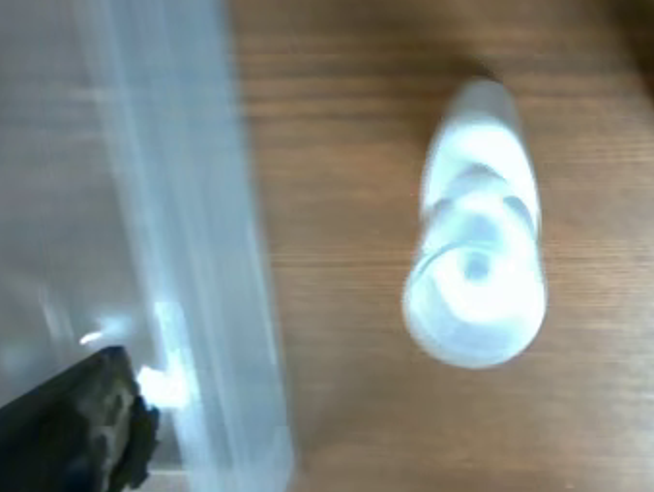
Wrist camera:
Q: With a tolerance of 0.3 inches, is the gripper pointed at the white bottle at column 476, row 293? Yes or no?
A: No.
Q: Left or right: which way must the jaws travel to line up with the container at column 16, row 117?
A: left
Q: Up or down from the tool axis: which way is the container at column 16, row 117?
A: down
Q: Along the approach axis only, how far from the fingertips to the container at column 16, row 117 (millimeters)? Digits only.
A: 203
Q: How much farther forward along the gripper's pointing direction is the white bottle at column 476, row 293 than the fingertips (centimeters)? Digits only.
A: 3.8
